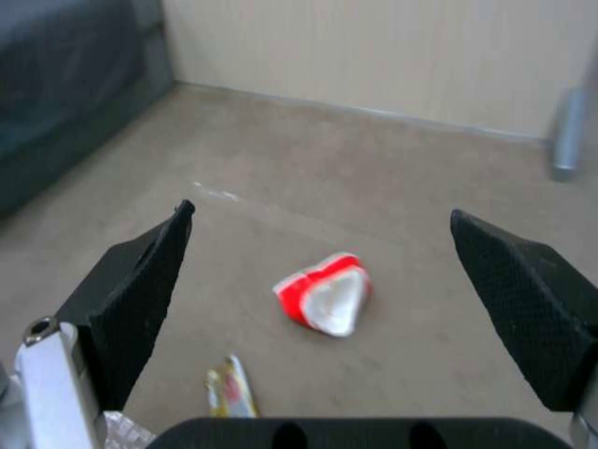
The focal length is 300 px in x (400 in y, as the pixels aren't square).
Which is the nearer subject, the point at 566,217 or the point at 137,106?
the point at 566,217

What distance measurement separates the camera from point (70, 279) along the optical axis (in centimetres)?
62.1

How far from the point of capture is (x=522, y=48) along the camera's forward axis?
2.396ft

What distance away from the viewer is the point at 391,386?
0.441 meters

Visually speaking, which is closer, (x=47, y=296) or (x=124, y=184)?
(x=47, y=296)

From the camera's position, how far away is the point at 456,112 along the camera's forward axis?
0.852 metres

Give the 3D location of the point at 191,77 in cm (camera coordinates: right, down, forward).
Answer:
(-40.9, -42.0, 115.3)

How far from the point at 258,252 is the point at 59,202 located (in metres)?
0.563

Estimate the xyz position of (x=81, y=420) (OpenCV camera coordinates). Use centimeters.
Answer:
(-3.9, 2.6, 5.3)

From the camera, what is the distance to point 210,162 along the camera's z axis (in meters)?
0.845

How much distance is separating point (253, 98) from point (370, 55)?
416 millimetres

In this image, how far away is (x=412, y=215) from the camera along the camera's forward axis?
66.2 cm

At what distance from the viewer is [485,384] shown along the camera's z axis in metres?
0.433

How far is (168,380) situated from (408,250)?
461mm

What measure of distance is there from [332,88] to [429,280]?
588 millimetres

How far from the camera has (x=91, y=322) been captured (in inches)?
2.63

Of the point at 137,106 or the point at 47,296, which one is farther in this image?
the point at 137,106

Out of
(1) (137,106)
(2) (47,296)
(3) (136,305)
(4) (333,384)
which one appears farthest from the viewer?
(1) (137,106)

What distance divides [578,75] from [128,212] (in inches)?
43.50

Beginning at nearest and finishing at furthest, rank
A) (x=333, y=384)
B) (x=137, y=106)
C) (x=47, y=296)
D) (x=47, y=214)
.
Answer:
1. (x=333, y=384)
2. (x=47, y=296)
3. (x=47, y=214)
4. (x=137, y=106)

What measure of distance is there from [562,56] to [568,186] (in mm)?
233

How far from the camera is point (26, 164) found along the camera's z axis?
744 mm

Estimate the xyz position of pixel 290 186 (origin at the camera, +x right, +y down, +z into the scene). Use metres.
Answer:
(-0.021, -0.072, 0.754)
